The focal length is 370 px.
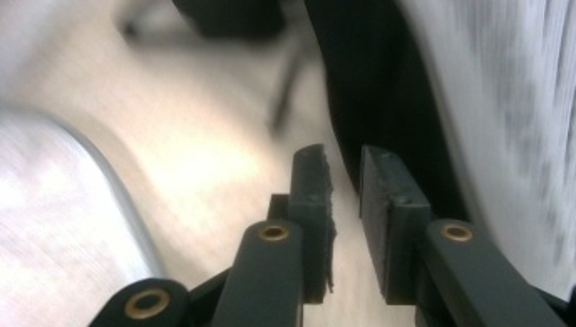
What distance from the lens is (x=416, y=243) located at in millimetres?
72

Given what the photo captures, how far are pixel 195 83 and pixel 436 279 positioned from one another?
147 millimetres

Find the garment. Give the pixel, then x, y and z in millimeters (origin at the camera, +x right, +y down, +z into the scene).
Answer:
[374,74], at (41, -42, 168)

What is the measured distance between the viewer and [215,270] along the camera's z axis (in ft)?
0.480

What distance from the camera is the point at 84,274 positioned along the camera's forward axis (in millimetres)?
147

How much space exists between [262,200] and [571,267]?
132mm

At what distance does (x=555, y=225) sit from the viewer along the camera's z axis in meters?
0.149

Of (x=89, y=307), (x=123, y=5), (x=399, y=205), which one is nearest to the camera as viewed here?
(x=399, y=205)

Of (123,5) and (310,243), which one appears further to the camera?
(123,5)

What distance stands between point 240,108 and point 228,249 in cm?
6.4

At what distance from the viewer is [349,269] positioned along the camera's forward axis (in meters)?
0.149

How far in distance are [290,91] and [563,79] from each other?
13.6 cm

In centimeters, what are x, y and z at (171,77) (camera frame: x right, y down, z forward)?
(-5.6, -4.1, 17.8)

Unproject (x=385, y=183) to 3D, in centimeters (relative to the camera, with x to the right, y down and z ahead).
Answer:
(2.2, 0.4, 7.9)

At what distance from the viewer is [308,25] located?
18.3 centimetres

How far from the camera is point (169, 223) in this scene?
155 mm

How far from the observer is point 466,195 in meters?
0.152

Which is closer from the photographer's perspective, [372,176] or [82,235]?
[372,176]
